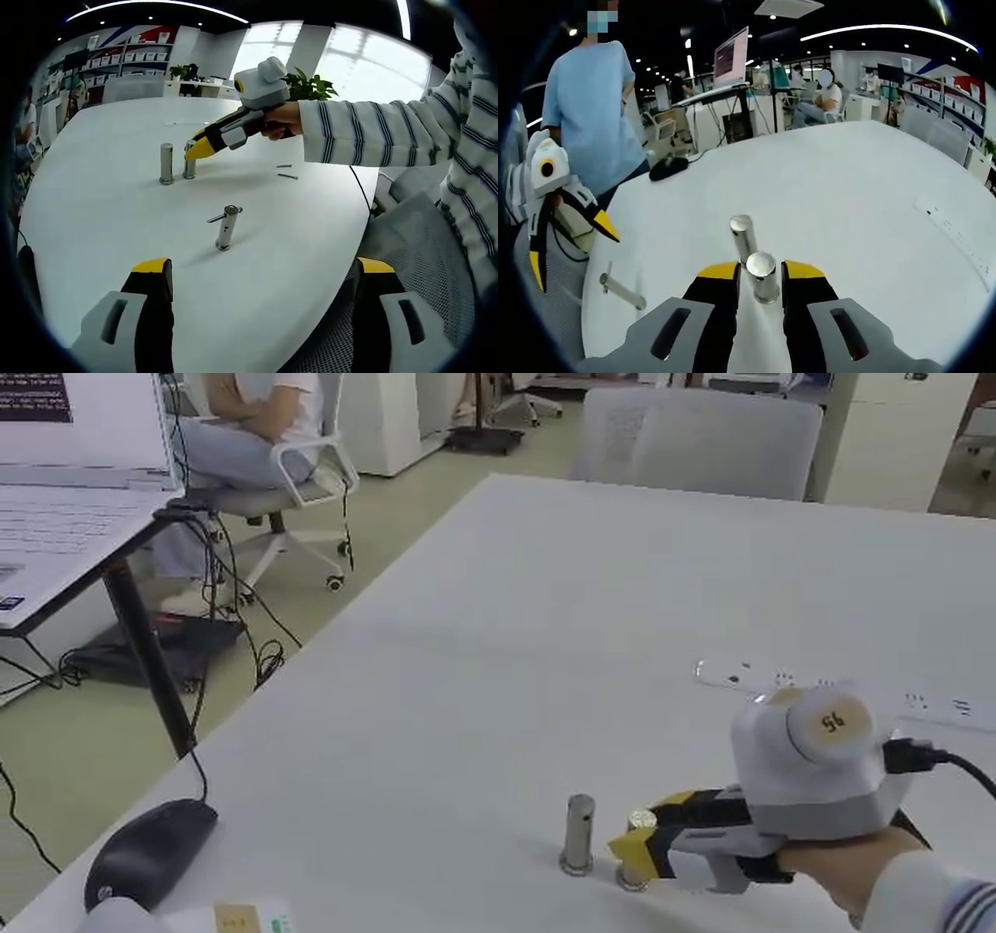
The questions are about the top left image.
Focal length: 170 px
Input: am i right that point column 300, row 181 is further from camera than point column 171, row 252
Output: yes
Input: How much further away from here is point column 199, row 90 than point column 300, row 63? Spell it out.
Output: one hundred three centimetres
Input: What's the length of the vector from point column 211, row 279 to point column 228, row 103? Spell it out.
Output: one hundred thirteen centimetres
